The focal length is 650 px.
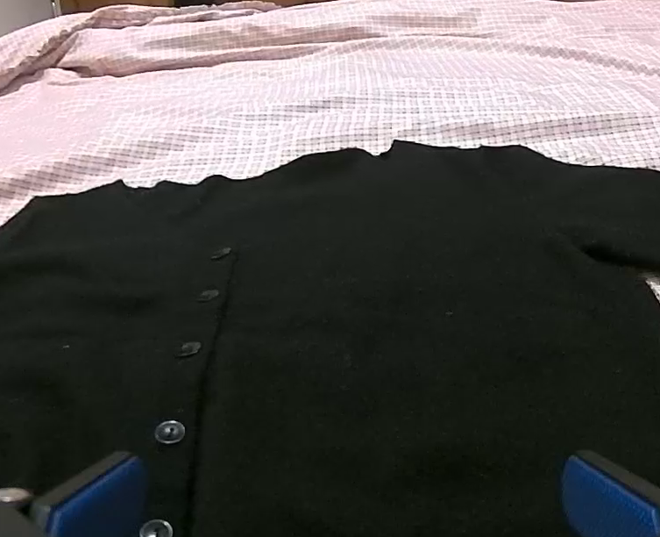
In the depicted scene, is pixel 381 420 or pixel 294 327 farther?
pixel 294 327

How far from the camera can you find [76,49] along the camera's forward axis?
1154 millimetres

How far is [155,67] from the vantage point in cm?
108.3

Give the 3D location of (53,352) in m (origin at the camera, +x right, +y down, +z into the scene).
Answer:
(-0.148, 0.043, 0.323)

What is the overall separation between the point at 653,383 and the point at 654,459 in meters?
0.043

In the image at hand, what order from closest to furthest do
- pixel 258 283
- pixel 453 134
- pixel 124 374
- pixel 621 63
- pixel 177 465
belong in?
pixel 177 465 < pixel 124 374 < pixel 258 283 < pixel 453 134 < pixel 621 63

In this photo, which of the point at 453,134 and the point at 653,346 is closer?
the point at 653,346

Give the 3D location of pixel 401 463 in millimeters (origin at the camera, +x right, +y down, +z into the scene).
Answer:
(26, 72, 233)

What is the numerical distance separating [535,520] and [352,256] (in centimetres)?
20.5

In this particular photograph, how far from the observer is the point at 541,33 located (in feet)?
3.339

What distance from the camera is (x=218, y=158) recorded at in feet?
1.896

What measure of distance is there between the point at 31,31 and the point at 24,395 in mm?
1134

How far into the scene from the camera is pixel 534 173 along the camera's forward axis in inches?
17.62

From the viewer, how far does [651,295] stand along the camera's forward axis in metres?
0.300

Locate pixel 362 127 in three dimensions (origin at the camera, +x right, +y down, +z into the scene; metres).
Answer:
(0.029, -0.129, 0.587)

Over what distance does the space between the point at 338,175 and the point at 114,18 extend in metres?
0.950

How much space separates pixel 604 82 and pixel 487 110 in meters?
0.180

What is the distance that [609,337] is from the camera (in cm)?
27.7

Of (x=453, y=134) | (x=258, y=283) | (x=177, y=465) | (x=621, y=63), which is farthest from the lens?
(x=621, y=63)

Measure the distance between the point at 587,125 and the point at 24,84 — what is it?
1.025m

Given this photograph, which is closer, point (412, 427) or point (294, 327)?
point (412, 427)

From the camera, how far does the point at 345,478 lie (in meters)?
0.229

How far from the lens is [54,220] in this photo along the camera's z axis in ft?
1.574
